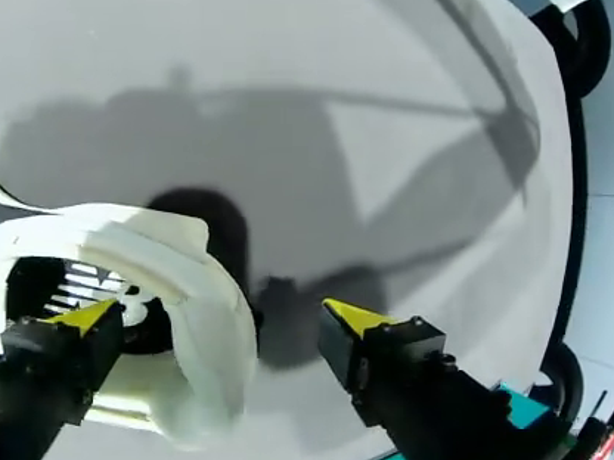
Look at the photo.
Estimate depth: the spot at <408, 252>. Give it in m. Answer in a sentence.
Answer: Measured from the camera, the spot at <408, 252> is 0.252 meters away.
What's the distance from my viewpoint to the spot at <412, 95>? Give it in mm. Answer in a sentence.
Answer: The depth of the spot at <412, 95> is 238 millimeters.
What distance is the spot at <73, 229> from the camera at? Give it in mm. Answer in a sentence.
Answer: The camera sees the spot at <73, 229> at a depth of 78 millimeters.
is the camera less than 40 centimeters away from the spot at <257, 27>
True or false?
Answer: True.
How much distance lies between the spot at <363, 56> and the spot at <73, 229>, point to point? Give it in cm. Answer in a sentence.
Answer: distance from the spot at <363, 56> to the spot at <73, 229> is roughly 22.6 centimeters
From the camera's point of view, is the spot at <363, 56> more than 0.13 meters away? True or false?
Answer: True.
